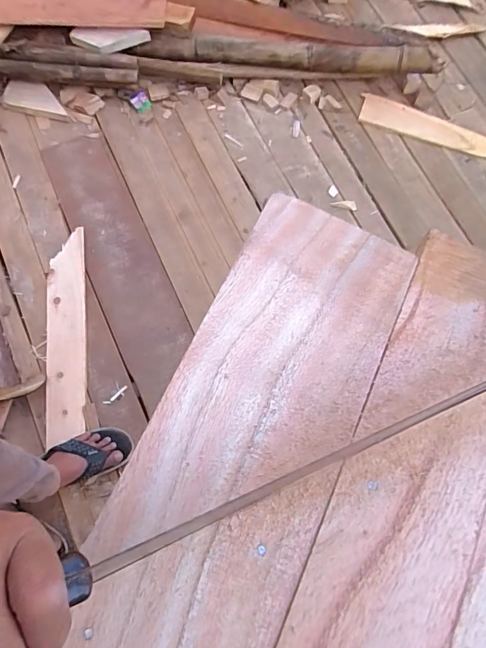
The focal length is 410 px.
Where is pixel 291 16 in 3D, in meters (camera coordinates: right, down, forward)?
(0.152, -0.969, 1.396)

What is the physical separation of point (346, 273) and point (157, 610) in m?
0.246

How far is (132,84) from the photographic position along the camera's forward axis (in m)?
1.302

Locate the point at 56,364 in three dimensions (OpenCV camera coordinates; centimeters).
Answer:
(-47.7, 10.8, 103.2)

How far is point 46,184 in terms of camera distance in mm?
1249

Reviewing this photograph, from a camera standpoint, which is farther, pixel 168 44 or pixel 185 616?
pixel 168 44

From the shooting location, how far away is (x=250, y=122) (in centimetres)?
137.6

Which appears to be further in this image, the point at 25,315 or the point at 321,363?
the point at 25,315

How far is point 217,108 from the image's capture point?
137.0 cm

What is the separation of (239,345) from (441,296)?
149 mm

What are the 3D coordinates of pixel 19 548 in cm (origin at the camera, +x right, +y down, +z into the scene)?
(-7.9, 8.0, 13.7)

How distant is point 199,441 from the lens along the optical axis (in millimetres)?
253

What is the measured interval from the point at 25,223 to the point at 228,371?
118.0 centimetres

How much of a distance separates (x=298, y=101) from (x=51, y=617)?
59.36 inches

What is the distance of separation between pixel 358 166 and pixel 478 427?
4.049 feet

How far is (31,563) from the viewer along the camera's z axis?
0.436 ft

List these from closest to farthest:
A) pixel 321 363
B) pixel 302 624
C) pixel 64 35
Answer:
pixel 302 624, pixel 321 363, pixel 64 35

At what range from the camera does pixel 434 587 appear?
22.5cm

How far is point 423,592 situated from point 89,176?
1.293 m

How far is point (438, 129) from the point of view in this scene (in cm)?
137.6

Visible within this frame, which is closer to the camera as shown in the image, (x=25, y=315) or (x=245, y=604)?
(x=245, y=604)

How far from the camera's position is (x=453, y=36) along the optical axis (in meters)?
1.474

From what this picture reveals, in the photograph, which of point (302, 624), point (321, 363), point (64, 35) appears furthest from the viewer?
point (64, 35)
